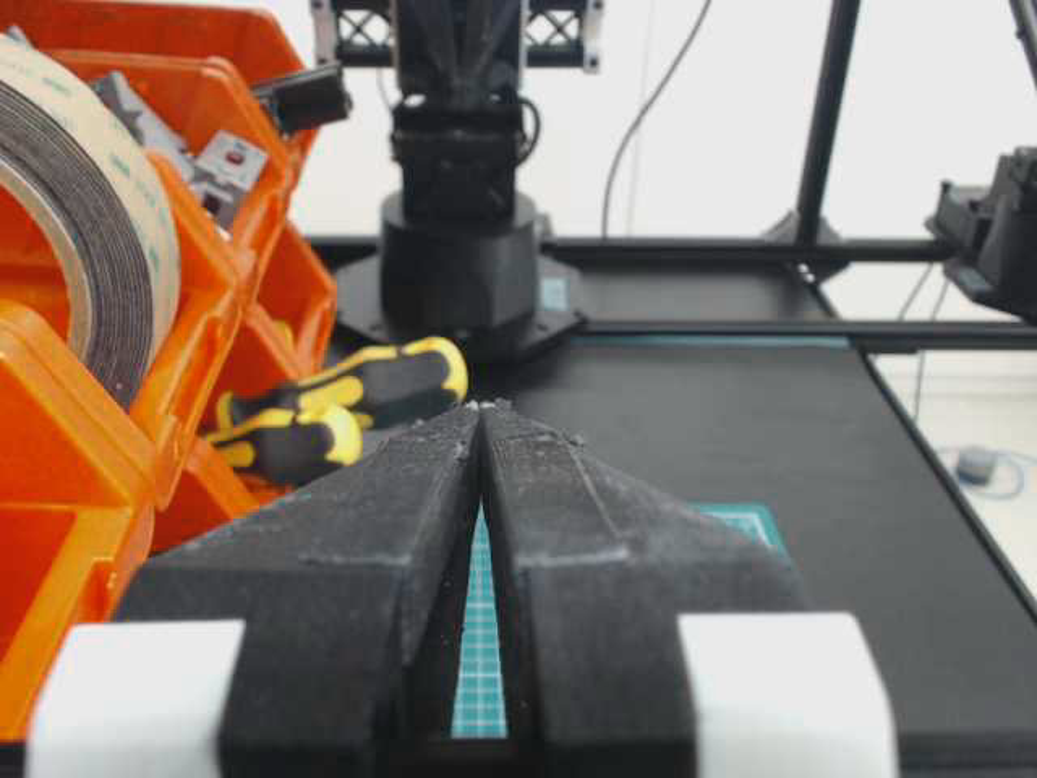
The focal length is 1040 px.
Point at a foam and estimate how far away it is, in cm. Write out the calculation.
Position in the image: (88, 229)
Edges: (41, 230), (159, 180)
Size in the image = sqrt((159 - 41)^2 + (230 - 180)^2) = 128 px
Physical size ≈ 3.1 cm
Depth = focal length * physical size / size in the image = 1040 * 3.1 / 128 = 25.2 cm
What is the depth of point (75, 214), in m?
0.239
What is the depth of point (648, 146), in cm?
189.6
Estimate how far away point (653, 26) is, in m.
1.730
